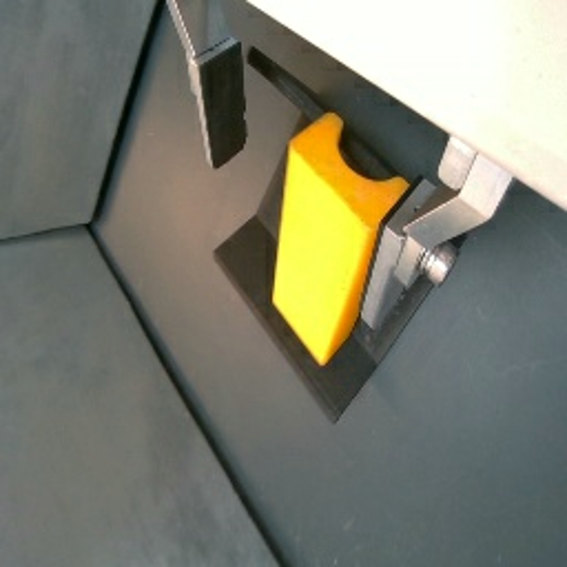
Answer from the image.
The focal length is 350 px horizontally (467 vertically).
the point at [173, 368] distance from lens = 13.1 inches
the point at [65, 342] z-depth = 13.3 inches
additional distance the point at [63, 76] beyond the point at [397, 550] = 3.4 inches
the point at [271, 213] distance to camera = 9.9 inches
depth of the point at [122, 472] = 11.6 inches
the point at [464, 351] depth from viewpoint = 7.8 inches
